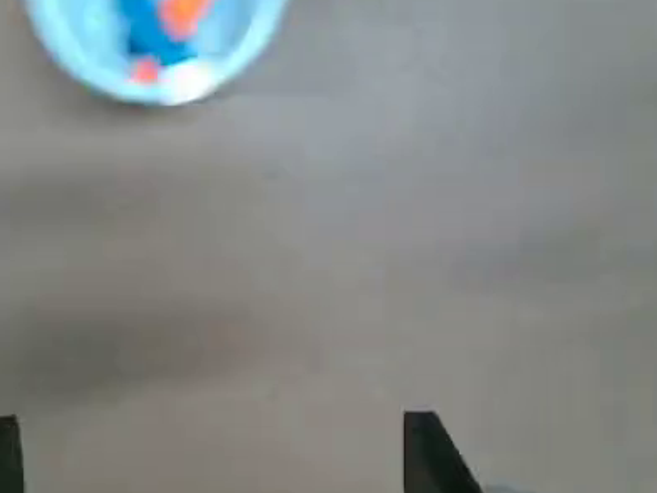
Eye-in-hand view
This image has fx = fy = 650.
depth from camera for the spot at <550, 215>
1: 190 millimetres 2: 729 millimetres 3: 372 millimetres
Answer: 3
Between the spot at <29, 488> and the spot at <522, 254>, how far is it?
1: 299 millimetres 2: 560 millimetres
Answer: 1
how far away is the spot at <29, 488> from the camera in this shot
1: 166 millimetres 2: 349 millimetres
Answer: 2
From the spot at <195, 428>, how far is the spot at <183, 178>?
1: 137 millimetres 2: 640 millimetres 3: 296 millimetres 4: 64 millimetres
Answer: 1
